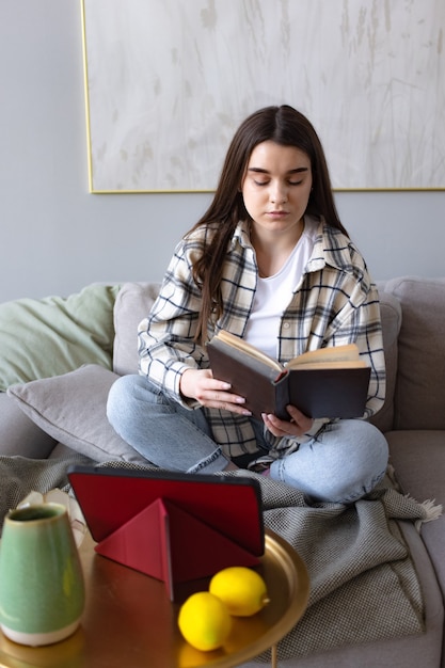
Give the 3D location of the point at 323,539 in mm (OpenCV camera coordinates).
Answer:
(194, 394, 1263)

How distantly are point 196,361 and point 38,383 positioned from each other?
387 millimetres

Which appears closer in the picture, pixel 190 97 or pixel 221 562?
pixel 221 562

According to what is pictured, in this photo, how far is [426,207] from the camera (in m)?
2.19

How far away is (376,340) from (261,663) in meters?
0.74

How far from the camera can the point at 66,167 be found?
2117mm

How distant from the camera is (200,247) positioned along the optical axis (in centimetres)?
154

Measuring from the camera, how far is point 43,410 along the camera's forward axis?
61.3 inches

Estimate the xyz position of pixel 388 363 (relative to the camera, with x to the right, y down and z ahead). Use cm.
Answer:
(46, 8, 182)

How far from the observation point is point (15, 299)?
221 centimetres

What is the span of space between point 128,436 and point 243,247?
1.67 feet

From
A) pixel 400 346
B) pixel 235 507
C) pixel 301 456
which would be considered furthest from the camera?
pixel 400 346

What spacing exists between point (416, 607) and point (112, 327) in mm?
1158

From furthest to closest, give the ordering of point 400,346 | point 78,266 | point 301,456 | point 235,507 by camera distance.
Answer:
point 78,266 → point 400,346 → point 301,456 → point 235,507

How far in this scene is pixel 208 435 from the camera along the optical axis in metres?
1.57

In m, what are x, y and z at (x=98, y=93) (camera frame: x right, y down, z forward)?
(-0.38, -0.75, 2.04)

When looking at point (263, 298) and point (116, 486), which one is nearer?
point (116, 486)

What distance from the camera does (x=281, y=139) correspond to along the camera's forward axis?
1.37 meters

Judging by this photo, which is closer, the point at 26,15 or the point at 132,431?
the point at 132,431

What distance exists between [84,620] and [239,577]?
18cm

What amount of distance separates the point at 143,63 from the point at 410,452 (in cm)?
139

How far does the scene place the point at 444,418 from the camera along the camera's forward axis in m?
1.84

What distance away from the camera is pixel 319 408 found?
117 cm
